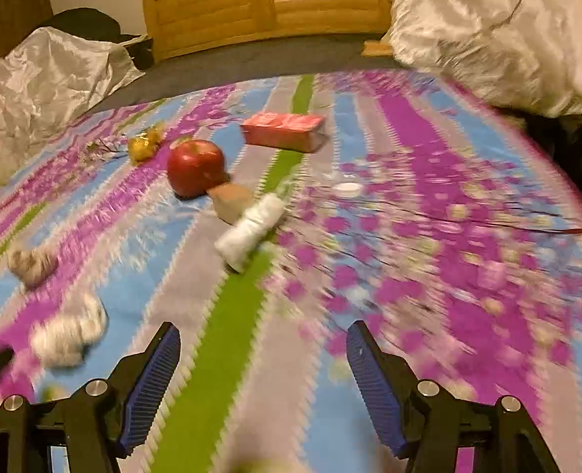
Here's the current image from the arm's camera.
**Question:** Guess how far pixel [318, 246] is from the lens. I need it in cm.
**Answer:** Approx. 27.5 centimetres

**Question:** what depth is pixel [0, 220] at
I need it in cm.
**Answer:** Approx. 43.8 centimetres

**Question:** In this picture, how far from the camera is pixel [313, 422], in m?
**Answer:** Approx. 0.161 metres

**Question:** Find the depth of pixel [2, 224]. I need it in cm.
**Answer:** Approx. 42.0 centimetres

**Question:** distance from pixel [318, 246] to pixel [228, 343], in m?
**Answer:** Approx. 0.117 metres

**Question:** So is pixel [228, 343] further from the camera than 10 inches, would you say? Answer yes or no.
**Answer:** No

